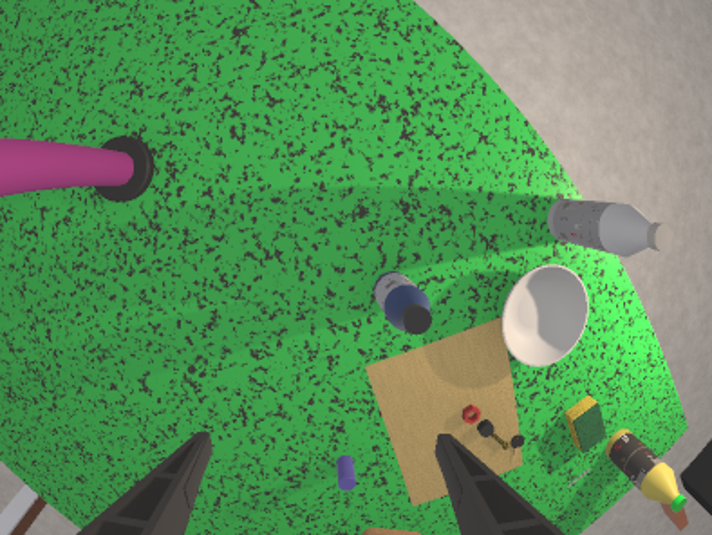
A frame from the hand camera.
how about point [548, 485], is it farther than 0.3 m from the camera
yes
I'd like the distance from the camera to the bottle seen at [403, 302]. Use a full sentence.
The bottle seen at [403, 302] appears at a camera distance of 0.422 m.
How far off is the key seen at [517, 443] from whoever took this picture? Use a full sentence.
The key seen at [517, 443] lies at roughly 0.604 m from the camera.
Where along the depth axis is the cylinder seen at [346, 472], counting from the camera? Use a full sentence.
Looking through the camera, the cylinder seen at [346, 472] is about 0.533 m away.
